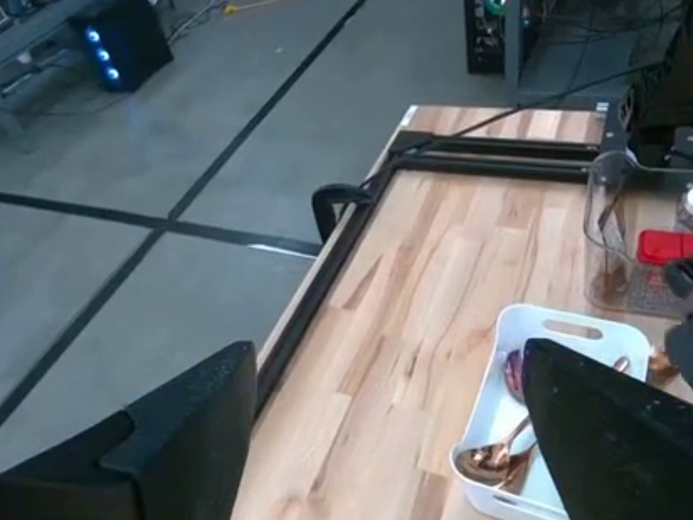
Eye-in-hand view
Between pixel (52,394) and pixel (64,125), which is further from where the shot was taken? Pixel (64,125)
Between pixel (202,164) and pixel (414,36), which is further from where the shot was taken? Pixel (414,36)
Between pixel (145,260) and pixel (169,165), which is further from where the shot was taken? Pixel (169,165)
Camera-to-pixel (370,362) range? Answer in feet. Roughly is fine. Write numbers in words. Two feet
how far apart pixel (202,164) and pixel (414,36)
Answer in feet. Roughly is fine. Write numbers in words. Five feet
